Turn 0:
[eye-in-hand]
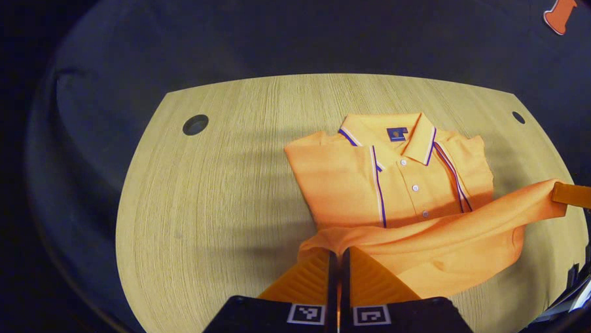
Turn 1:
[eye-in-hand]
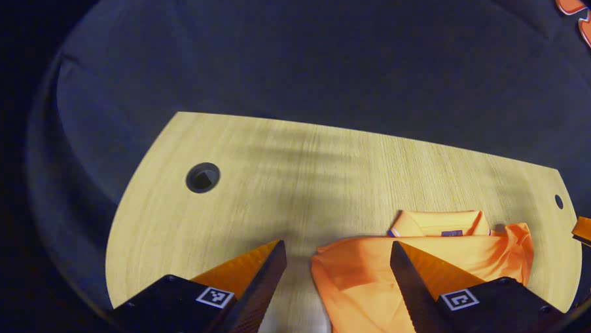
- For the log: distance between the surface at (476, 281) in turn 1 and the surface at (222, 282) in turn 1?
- 121 millimeters
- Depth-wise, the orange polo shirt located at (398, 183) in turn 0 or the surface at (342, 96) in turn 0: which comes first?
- the orange polo shirt located at (398, 183) in turn 0
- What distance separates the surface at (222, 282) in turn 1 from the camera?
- 83 millimeters
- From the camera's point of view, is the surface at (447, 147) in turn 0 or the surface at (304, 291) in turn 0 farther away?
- the surface at (447, 147) in turn 0
